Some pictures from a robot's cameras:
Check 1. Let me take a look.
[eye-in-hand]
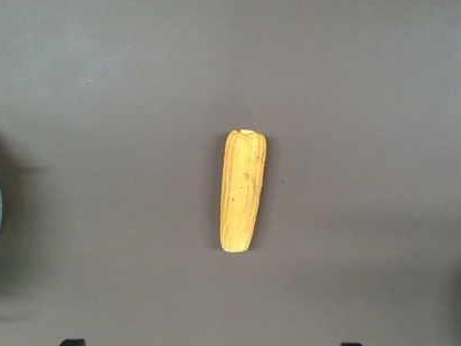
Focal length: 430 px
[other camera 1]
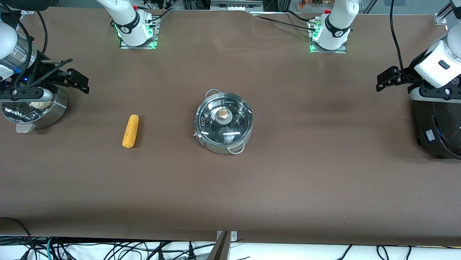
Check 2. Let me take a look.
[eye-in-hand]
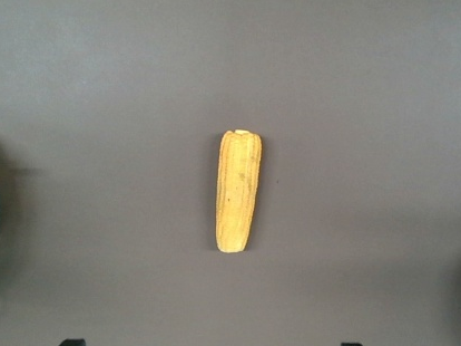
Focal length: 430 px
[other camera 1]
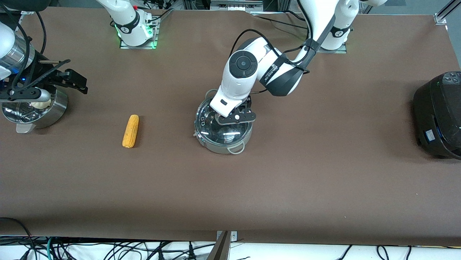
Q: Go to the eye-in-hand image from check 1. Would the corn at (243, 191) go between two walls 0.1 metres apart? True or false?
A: True.
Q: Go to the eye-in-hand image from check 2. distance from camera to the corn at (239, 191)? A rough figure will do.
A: 0.53 metres.
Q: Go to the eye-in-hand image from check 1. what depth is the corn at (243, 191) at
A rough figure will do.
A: I'd say 0.53 metres.
